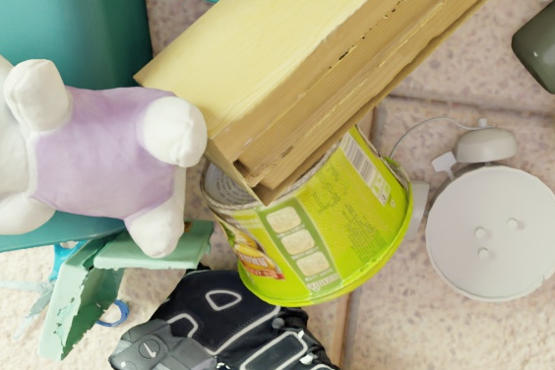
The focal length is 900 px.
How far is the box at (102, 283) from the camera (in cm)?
66.4
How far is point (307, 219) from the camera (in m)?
0.608
